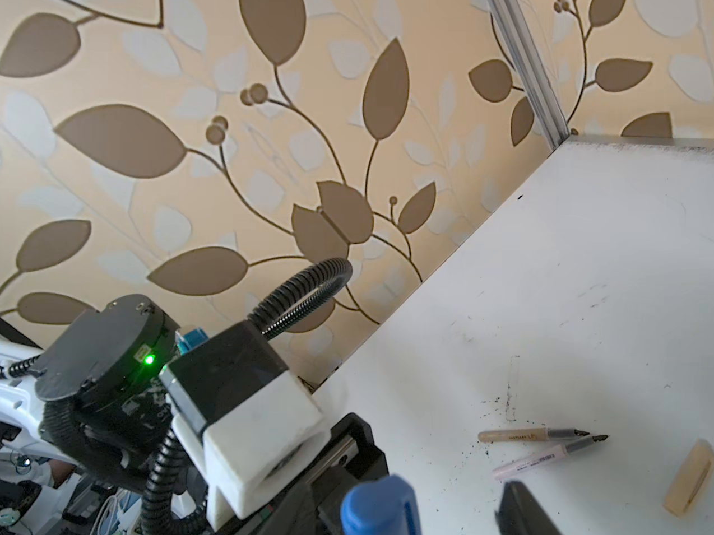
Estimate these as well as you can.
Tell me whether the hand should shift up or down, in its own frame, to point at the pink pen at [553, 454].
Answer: Down
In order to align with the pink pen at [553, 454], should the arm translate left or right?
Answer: Right
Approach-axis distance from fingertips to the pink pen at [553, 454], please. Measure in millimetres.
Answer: Approx. 204 millimetres
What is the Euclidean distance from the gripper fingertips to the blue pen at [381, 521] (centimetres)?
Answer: Approx. 2.3 centimetres
